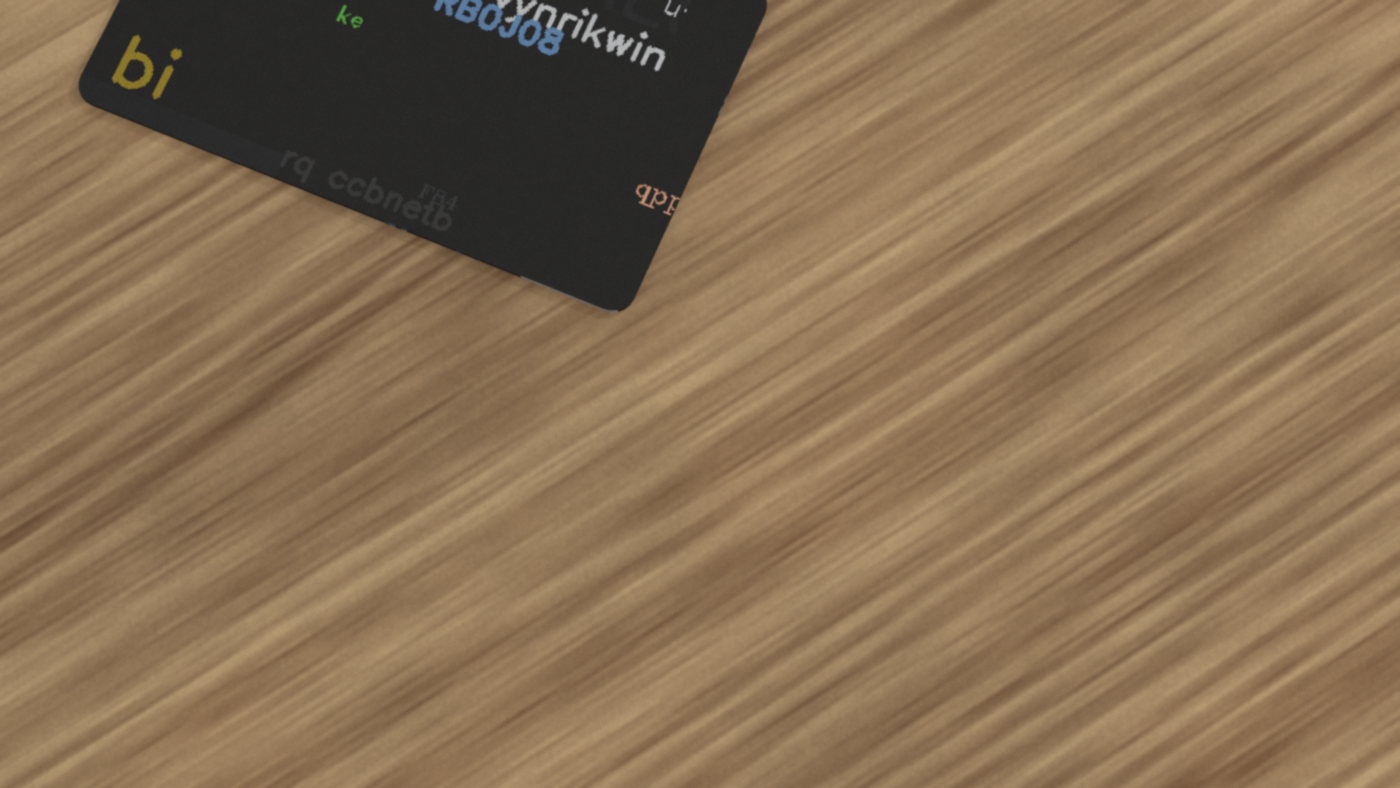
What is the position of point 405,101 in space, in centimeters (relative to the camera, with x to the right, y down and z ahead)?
(-4.2, -4.2, 59.7)

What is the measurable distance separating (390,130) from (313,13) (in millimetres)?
21

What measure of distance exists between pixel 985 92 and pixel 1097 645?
0.272 feet

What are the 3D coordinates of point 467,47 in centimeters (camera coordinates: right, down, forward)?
(-3.3, -5.0, 59.9)

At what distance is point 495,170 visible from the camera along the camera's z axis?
0.593 meters

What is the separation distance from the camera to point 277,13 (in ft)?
1.972

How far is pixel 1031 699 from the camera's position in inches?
22.40

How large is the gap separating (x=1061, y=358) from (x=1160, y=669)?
1.83 inches

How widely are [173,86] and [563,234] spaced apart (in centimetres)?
6.0

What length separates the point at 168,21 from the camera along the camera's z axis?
0.601m

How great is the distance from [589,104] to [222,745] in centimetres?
10.6

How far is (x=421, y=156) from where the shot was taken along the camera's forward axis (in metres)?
0.594

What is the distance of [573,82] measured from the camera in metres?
0.598

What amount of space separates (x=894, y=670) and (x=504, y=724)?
0.175 feet

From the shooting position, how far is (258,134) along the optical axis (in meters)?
0.595

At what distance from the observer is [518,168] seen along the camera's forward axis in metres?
0.593

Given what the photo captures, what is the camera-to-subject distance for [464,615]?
57.3cm

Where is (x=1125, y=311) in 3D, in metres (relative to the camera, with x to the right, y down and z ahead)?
(0.060, -0.012, 0.587)
